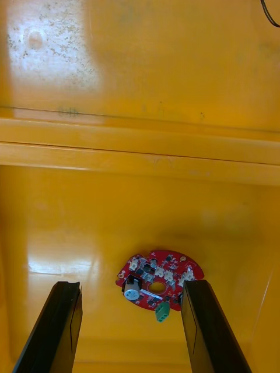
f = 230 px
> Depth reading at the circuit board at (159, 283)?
~25.1 cm
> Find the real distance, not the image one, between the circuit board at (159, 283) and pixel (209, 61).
~22.4 cm
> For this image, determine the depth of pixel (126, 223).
~23.7 cm
